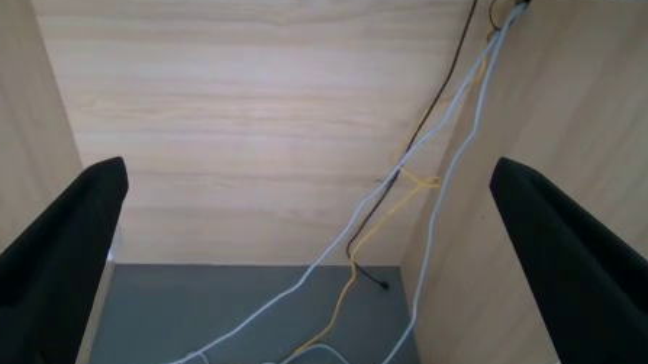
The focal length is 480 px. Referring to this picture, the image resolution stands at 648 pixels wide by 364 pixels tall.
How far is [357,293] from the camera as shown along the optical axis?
1.179m

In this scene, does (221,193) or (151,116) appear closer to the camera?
(151,116)

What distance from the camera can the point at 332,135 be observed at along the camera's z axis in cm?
94.4

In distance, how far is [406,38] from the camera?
817mm

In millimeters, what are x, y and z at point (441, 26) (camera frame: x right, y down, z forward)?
(189, -251, 808)

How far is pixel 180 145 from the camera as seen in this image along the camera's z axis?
91.8 cm

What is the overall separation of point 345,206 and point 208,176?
1.026 feet

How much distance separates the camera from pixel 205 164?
958 mm

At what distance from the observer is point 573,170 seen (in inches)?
25.34

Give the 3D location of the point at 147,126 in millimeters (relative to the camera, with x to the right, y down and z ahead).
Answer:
(-330, -102, 876)

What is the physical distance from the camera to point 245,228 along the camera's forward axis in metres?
1.103

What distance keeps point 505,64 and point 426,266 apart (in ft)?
1.528

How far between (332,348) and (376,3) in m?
0.729

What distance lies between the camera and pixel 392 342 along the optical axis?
1113mm

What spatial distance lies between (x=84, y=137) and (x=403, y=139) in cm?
61.4

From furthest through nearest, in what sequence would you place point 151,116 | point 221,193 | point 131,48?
point 221,193 → point 151,116 → point 131,48

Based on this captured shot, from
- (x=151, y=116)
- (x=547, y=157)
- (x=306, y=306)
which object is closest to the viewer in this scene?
(x=547, y=157)

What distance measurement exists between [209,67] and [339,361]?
688 mm

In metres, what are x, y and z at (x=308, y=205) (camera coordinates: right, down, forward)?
(-0.036, 0.054, 1.073)

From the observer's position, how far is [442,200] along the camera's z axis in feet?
3.297

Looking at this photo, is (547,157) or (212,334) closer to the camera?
(547,157)

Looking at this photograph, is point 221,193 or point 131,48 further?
point 221,193

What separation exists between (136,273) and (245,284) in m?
0.269
